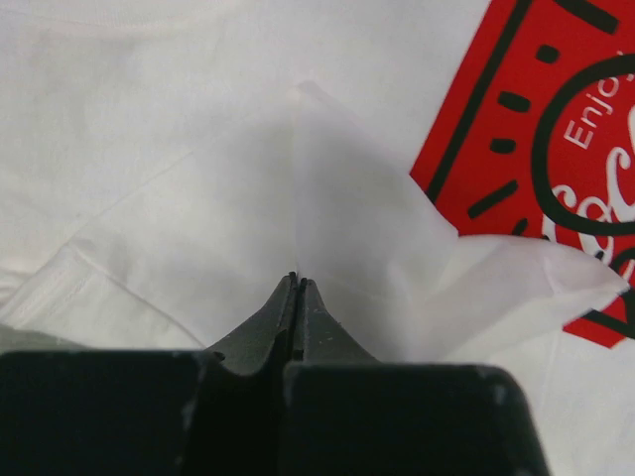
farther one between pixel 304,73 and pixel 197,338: pixel 197,338
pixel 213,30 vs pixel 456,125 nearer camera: pixel 213,30
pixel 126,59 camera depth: 137 millimetres
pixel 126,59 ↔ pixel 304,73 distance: 64 millimetres
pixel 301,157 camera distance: 156 millimetres
